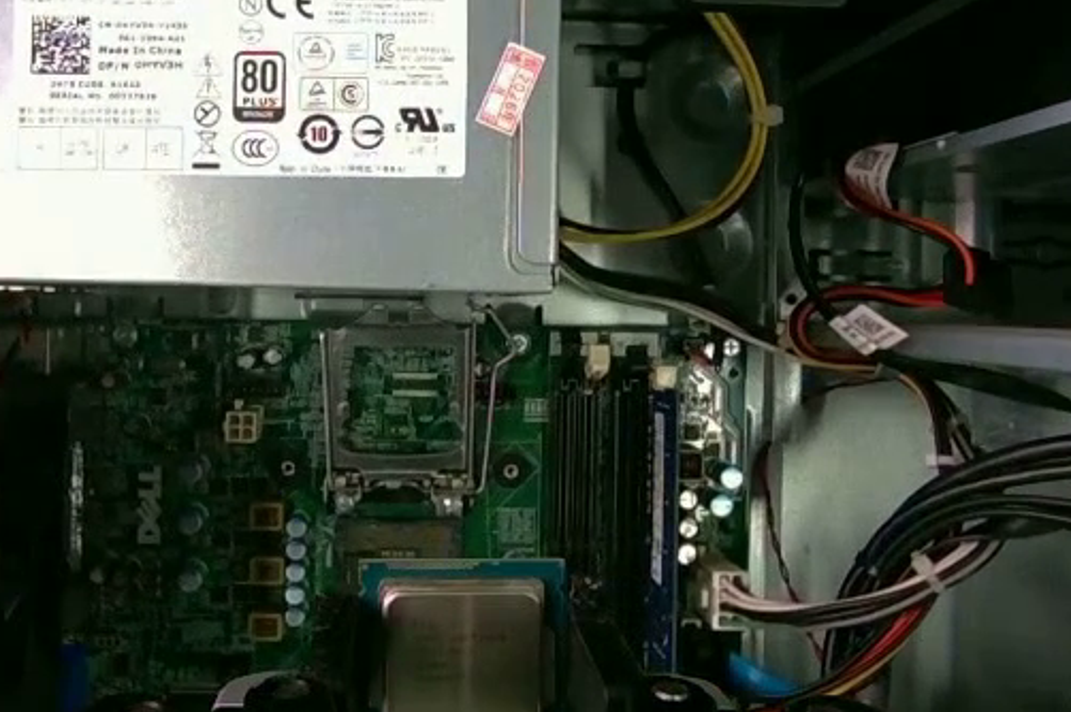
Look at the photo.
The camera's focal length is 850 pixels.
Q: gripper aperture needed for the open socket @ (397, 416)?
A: About 4.8 cm
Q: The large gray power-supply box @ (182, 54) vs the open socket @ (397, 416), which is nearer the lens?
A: The large gray power-supply box
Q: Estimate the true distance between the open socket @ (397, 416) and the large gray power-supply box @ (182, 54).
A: About 16.7 cm
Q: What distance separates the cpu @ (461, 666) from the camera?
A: About 15.1 cm
